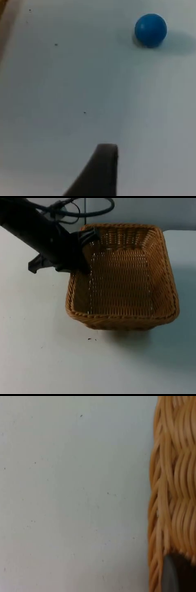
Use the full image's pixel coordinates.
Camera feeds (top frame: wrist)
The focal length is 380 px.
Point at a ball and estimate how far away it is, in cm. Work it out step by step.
Pixel: (150, 29)
Opposite edges: (147, 47), (153, 14)
Apparent size = sqrt((153 - 147)^2 + (47 - 14)^2) = 34 px
Actual size ≈ 4.7 cm
Depth = focal length * actual size / apparent size = 380 * 4.7 / 34 = 52.5 cm
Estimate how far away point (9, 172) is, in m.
0.406
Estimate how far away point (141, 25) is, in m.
0.506
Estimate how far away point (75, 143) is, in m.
0.429
